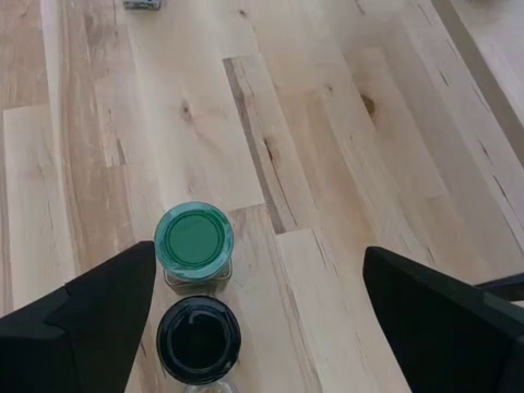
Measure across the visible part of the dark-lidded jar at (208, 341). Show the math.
Real size ≈ 4.4 cm
Endpoints: (156, 341), (240, 341)
Size in the image = 240 − 156 = 84 px
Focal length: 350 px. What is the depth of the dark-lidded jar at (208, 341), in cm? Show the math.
Depth = focal length × real size ÷ size in the image = 350 × 4.4 ÷ 84 = 18.3 cm
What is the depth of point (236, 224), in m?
0.314
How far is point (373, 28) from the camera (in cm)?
40.4
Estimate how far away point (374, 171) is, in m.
0.340
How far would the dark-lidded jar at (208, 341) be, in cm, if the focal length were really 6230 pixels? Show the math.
Depth = focal length × real size ÷ size in the image = 6230 × 4.4 ÷ 84 = 326.3 cm
